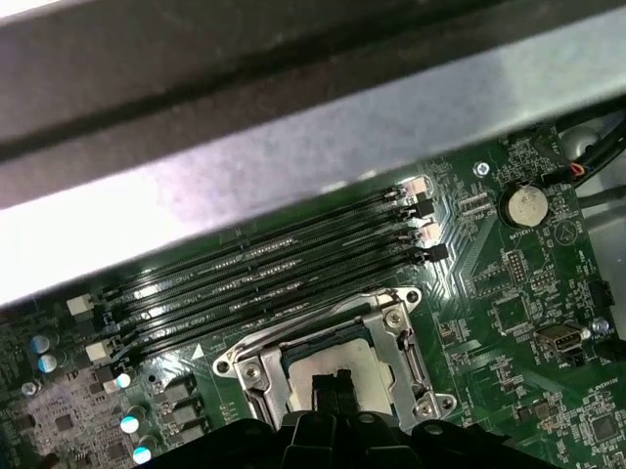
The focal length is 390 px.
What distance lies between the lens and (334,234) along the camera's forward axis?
0.586 ft

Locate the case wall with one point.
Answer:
(294, 148)

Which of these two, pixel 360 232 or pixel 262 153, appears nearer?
pixel 262 153

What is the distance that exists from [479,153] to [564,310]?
0.295ft

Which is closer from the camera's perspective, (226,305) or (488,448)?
(488,448)

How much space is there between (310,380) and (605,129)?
0.664 feet

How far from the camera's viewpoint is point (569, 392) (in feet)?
0.64

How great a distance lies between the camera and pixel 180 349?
17.6cm

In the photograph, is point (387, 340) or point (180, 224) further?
point (387, 340)

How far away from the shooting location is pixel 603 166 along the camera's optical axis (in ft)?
0.66

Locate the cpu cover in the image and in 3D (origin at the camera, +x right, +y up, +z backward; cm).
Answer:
[406,341], at (4.4, -4.8, -17.9)

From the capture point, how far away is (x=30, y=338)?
171mm

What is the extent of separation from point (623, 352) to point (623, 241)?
2.43 inches

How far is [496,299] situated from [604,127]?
0.11 m

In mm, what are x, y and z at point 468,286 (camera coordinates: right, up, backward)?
(76, -23, -188)

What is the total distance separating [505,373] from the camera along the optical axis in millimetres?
191

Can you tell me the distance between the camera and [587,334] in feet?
0.60

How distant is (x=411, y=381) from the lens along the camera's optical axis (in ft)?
0.59

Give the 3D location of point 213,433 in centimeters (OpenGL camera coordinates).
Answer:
(-2.5, -5.0, -9.9)
